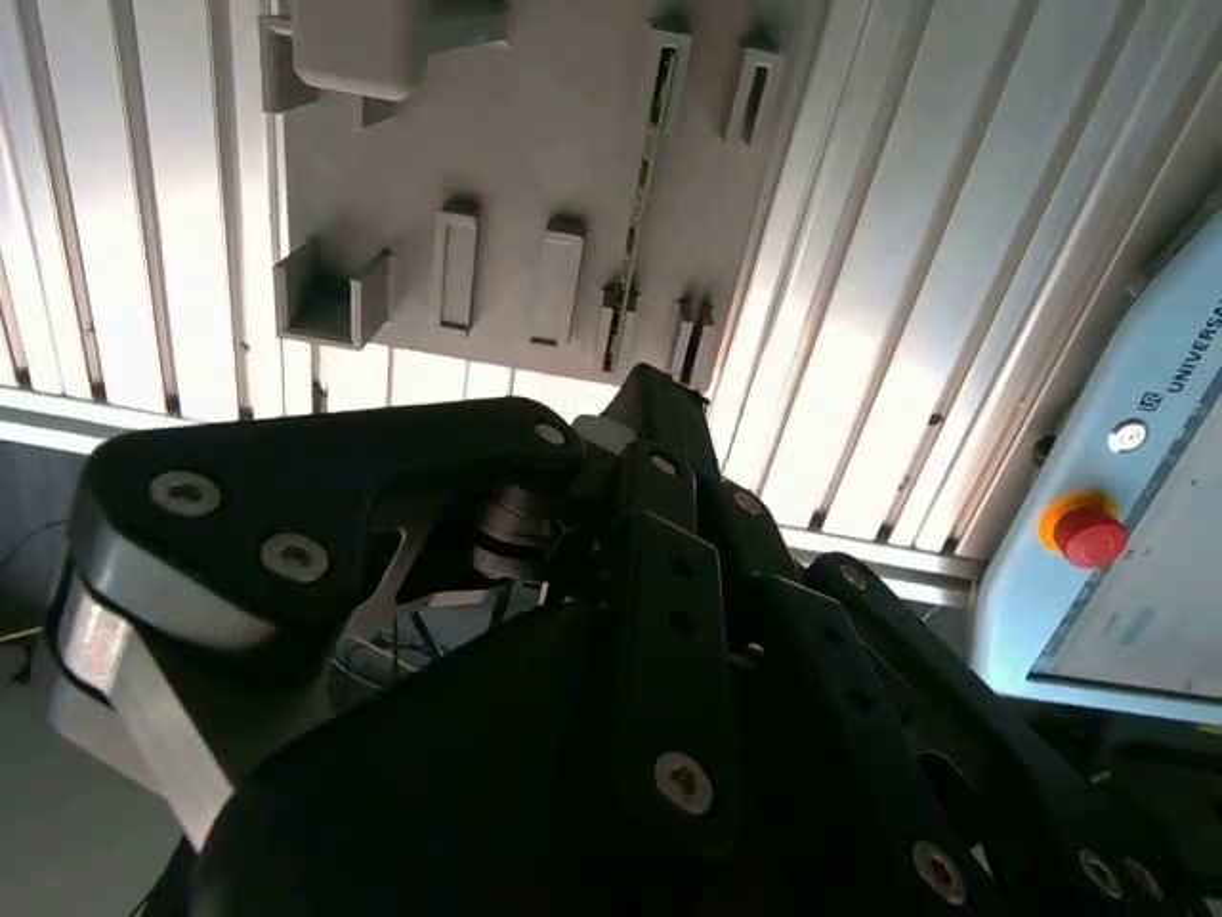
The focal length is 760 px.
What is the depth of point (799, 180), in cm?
33.0
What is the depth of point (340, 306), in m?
0.351
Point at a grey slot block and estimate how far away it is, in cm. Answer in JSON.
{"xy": [325, 306], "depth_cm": 34.9}
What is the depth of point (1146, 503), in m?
0.366
